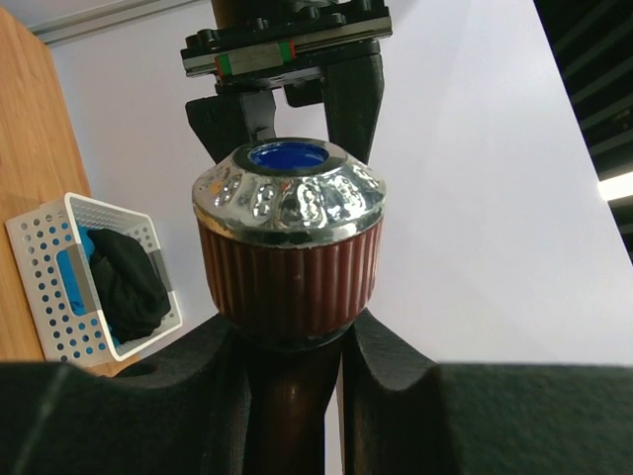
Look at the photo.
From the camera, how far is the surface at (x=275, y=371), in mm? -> I'd say 92 mm.
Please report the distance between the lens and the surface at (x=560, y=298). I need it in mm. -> 802 mm.
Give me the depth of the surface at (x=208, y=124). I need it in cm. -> I'd say 16.5 cm.
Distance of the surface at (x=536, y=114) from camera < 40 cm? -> no
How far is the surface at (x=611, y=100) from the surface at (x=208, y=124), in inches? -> The distance is about 99.8 in.
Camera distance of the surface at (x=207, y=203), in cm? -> Depth: 7.7 cm.
